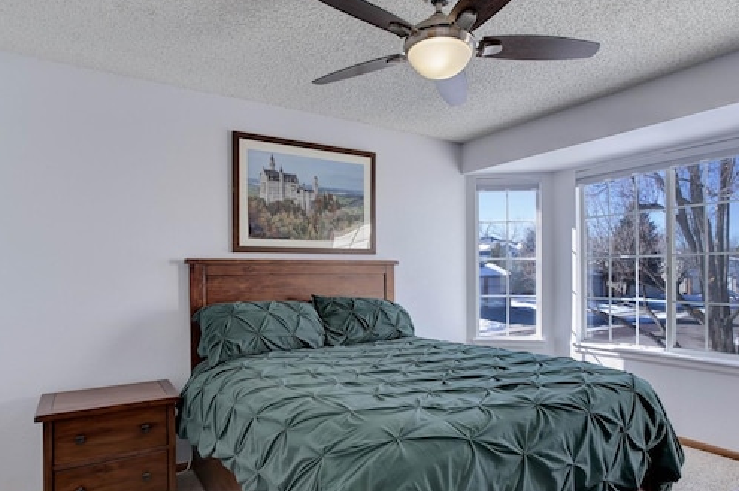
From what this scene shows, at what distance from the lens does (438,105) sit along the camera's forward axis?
141 inches

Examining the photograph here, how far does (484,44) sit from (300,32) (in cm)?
102

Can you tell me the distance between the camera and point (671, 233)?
3.61 meters

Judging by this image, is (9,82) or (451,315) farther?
(451,315)

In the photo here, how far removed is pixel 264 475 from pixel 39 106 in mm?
2544

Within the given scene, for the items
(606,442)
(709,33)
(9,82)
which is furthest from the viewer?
(9,82)

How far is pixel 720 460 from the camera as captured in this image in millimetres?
3000

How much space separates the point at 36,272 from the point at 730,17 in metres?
3.88

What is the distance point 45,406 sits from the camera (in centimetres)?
250

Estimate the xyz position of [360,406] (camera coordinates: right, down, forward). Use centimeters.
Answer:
(-3, 58, 168)

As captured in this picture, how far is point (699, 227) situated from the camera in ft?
11.3

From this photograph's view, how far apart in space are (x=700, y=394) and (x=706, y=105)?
2043 mm

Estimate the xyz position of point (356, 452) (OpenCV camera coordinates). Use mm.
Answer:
(-37, 597, 1346)

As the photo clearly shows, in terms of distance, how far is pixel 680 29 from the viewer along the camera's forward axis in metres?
2.38

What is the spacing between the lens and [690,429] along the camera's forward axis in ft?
10.8

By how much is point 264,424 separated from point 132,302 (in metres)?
1.74

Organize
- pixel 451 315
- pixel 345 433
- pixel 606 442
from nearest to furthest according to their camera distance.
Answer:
pixel 345 433, pixel 606 442, pixel 451 315

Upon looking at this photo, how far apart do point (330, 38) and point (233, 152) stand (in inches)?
48.4

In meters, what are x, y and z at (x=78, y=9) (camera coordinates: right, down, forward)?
(-1.35, -1.09, 2.40)

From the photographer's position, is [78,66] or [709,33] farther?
[78,66]

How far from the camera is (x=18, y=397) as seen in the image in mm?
2757

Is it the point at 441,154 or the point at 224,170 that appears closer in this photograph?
the point at 224,170

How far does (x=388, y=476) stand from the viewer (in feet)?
4.06
